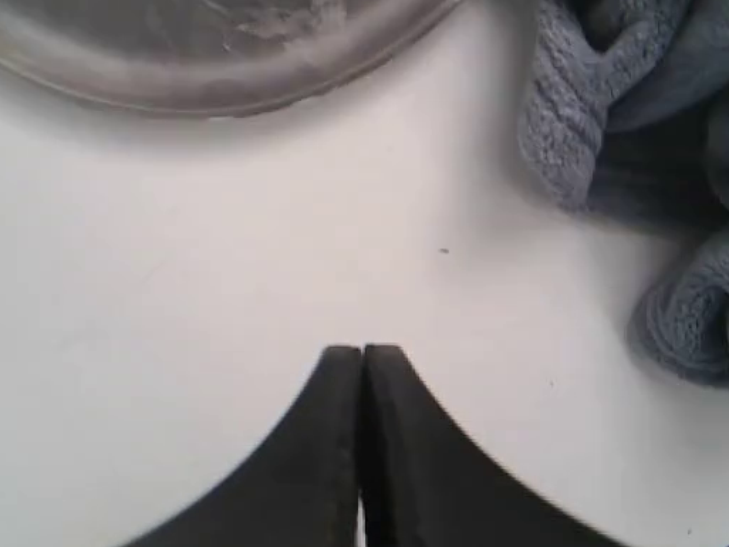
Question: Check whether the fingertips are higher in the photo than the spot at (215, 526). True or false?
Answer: true

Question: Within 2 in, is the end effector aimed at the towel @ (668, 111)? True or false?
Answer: false

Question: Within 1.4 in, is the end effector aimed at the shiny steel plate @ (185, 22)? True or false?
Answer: false

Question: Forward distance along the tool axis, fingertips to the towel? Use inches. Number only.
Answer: 5.0

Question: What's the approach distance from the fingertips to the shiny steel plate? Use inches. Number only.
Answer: 6.4

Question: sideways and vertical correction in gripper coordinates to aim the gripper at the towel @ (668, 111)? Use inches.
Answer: right by 3.9, then up by 1.2

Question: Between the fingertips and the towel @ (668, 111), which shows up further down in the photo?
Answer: the fingertips

